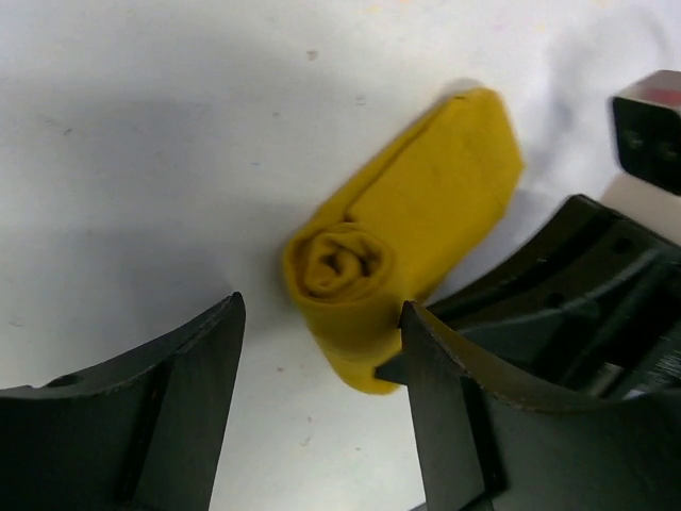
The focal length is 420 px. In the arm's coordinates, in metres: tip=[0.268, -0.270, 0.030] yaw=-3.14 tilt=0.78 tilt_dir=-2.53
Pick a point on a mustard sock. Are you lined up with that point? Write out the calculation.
Mustard sock: pixel (426, 202)
Spot straight below the gripper: (320, 306)
Offset right in the image ≈ 0.066 m
Offset up in the image ≈ 0.022 m
Image right, in the arm's axes = (cos(yaw), sin(yaw)) = (cos(-3.14), sin(-3.14)) = (-1.000, -0.002)
Image up, in the arm's axes = (-sin(yaw), cos(yaw)) = (0.002, -1.000)
Move = offset right × image right + offset up × image up = 0.066 × (-1.000, -0.002) + 0.022 × (0.002, -1.000) = (-0.066, -0.022) m
New position = tip + move = (0.268, -0.270) + (-0.066, -0.022) = (0.202, -0.292) m
Distance to move = √((-0.066)² + (-0.022)²) = 0.070 m
Lined up (within 0.02 m)? 0.070 ≥ 0.02, so no
